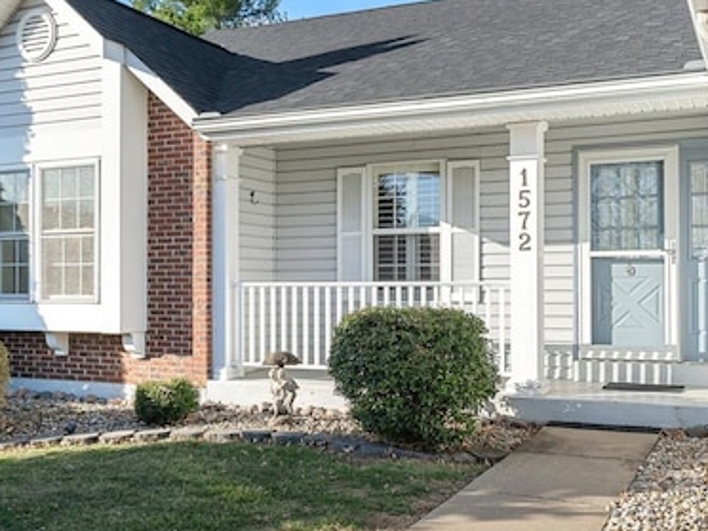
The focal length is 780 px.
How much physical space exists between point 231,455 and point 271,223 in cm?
418

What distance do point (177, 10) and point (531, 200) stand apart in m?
25.0

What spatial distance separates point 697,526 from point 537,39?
228 inches

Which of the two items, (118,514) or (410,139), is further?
(410,139)

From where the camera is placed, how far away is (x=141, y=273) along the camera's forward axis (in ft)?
29.2

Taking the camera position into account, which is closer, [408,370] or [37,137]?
[408,370]

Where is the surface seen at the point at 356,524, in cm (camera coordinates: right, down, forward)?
(2, 144, 439)

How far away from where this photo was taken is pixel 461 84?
297 inches

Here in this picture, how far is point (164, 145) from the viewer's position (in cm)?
888

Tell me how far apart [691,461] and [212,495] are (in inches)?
135

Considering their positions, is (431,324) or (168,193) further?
(168,193)

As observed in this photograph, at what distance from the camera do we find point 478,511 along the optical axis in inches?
184

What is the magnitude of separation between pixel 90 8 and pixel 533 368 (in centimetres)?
635

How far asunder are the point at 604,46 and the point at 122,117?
5.14 meters

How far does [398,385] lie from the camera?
237 inches

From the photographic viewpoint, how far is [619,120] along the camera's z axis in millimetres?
7934

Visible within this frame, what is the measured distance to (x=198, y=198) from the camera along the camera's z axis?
863 centimetres

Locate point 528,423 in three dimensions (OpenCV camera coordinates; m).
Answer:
(1.59, 1.43, 7.10)

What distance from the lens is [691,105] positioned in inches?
266

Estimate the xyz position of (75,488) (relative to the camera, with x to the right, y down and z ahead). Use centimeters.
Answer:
(-178, 142, 513)

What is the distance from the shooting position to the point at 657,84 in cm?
644

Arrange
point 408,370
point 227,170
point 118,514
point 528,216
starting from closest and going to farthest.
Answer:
point 118,514 → point 408,370 → point 528,216 → point 227,170

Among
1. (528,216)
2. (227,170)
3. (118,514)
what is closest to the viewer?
(118,514)
